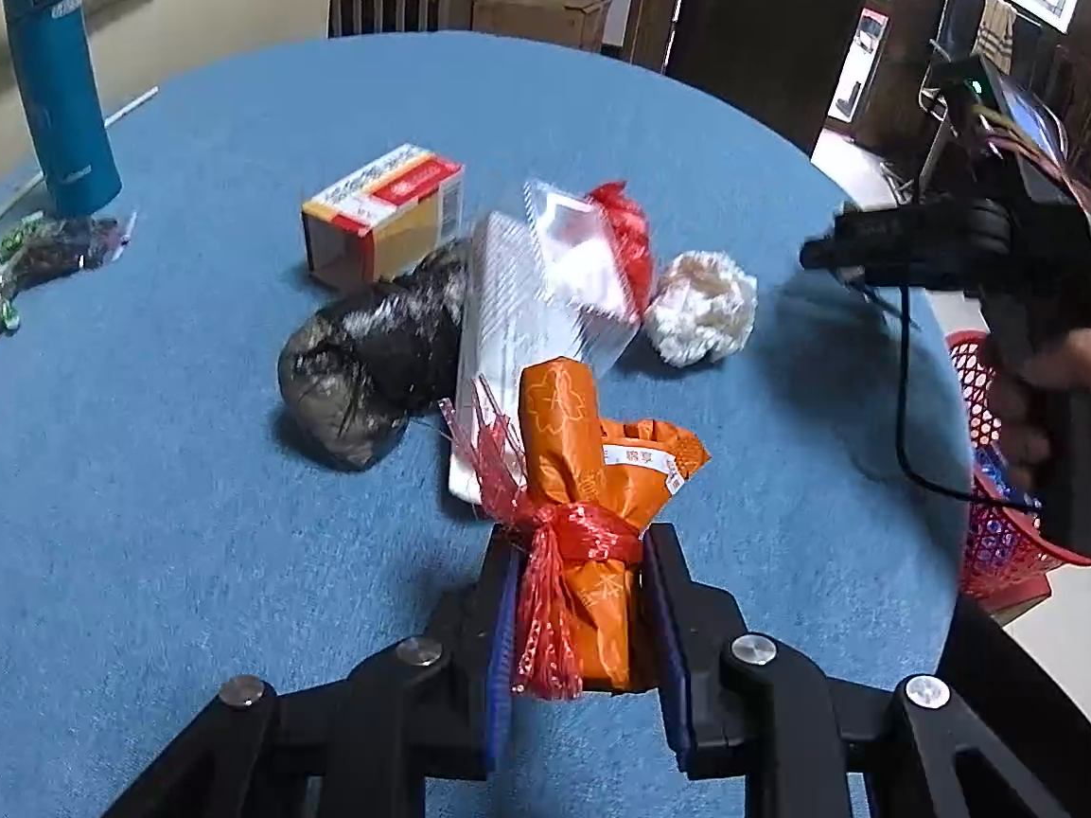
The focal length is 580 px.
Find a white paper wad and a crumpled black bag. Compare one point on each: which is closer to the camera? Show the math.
White paper wad: at (699, 305), depth ≈ 26.5 cm
Crumpled black bag: at (369, 377), depth ≈ 20.8 cm
Comparison: 20.8 < 26.5
Closer to the camera: crumpled black bag
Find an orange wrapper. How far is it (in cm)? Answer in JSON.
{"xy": [587, 489], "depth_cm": 10.1}
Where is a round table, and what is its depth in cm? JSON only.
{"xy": [103, 500], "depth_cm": 18.4}
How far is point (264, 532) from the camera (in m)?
0.19
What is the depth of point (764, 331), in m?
0.31
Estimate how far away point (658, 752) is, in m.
0.16
